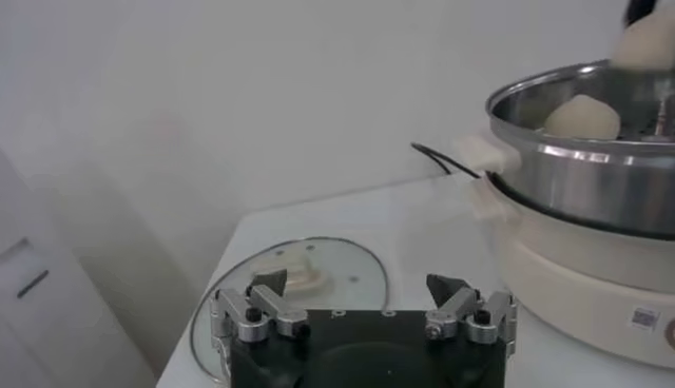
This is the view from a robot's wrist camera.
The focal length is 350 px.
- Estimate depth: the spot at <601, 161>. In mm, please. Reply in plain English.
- Approximately 255 millimetres.
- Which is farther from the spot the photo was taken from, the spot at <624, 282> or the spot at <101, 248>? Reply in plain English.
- The spot at <101, 248> is farther.
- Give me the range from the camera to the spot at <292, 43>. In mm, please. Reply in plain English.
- 625 millimetres from the camera.
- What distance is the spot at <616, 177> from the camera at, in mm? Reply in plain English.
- Maybe 252 millimetres.
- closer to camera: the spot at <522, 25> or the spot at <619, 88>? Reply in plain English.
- I'd say the spot at <619, 88>.
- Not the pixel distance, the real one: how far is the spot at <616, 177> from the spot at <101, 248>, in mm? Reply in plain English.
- My estimate is 980 millimetres.
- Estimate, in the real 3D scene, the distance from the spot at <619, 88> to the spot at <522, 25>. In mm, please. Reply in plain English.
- approx 236 millimetres
